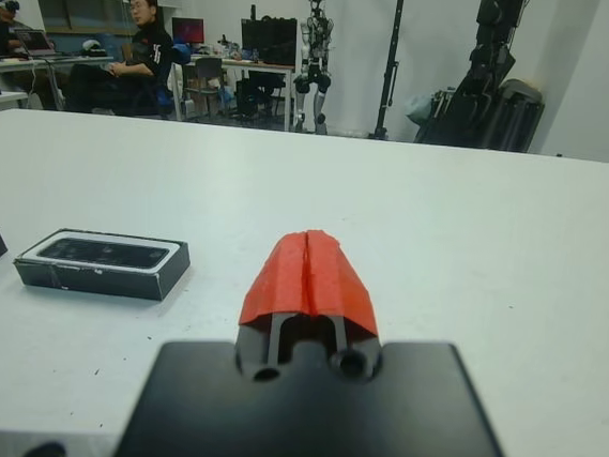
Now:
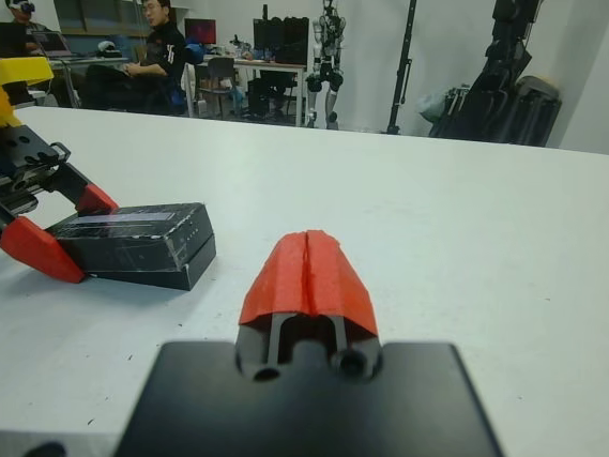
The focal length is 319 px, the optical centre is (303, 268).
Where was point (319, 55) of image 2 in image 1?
[307, 56]
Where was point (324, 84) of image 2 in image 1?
[312, 85]
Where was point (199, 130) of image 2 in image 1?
[186, 134]
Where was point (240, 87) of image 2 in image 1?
[228, 87]
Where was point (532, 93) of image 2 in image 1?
[516, 96]
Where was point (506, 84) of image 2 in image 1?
[490, 87]
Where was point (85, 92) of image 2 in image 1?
[69, 92]
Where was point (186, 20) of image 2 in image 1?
[174, 20]
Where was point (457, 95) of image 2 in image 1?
[443, 98]
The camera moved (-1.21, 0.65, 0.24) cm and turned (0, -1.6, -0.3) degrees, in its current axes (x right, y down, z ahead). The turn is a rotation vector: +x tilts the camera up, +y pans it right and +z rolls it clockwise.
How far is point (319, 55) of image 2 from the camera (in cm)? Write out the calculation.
In image 1: (307, 56)
Lens distortion: small
Corrected for the turn = (307, 56) rotated by (0, 1.6, 0.3) degrees = (317, 56)
Disparity in x = 317 − 319 = -2 px, too small to triangulate
Estimated depth ≈ 217.4 cm
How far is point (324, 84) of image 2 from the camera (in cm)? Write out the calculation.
In image 1: (312, 85)
Lens distortion: small
Corrected for the turn = (312, 85) rotated by (0, 1.6, 0.3) degrees = (322, 85)
Disparity in x = 322 − 324 = -2 px, too small to triangulate
Estimated depth ≈ 235.8 cm
